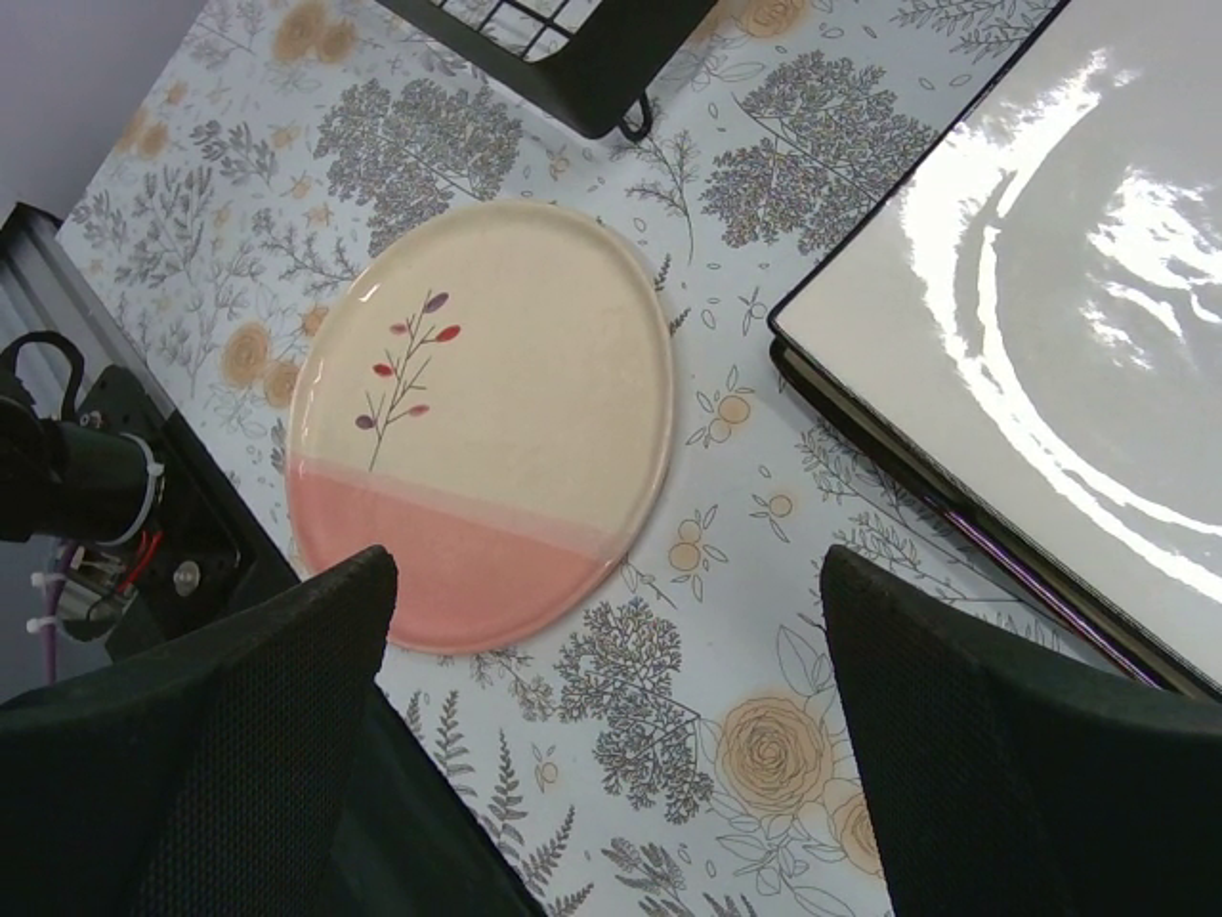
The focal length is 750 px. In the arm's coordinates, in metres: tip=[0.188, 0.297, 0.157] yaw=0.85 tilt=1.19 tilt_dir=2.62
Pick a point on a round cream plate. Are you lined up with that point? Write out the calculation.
Round cream plate: at (485, 392)
Going straight down, the gripper lands at: (778, 613)
Offset right in the image ≈ -0.128 m
Offset up in the image ≈ 0.103 m
Image right, in the arm's axes = (cos(yaw), sin(yaw)) = (cos(0.85), sin(0.85)) = (0.660, 0.751)
Image up, in the arm's axes = (-sin(yaw), cos(yaw)) = (-0.751, 0.660)
Move = offset right · image right + offset up · image up = -0.128 · (0.660, 0.751) + 0.103 · (-0.751, 0.660) = (-0.162, -0.028) m
Target = tip + move = (0.188, 0.297) + (-0.162, -0.028) = (0.026, 0.269) m
Distance to move = √((-0.162)² + (-0.028)²) = 0.164 m
Lined up (within 0.02 m)? 0.164 ≥ 0.02, so no
